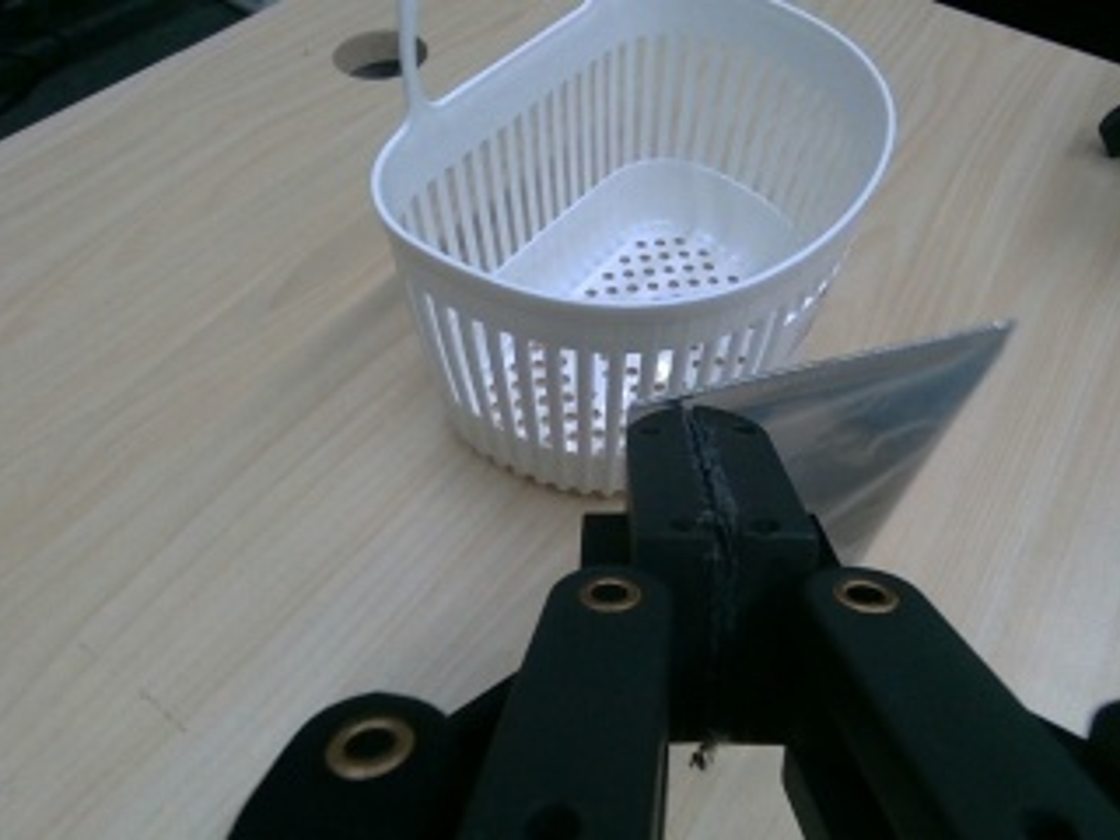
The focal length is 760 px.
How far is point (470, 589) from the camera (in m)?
0.24
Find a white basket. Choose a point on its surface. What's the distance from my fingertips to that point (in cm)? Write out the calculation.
Where the fingertips would meet: at (688, 470), depth ~ 11.4 cm
White basket: at (624, 187), depth ~ 31.3 cm
Forward = object depth - fingertip depth = 31.3 - 11.4 = 19.9 cm
Right of the fingertips ~ -0.9 cm
Down from the fingertips ~ -10.3 cm
Total distance = sqrt(forward**2 + right**2 + down**2) = sqrt(19.9**2 + (-0.9)**2 + (-10.3)**2) = 22.4 cm
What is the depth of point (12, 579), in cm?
23.2
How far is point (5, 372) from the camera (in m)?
0.28
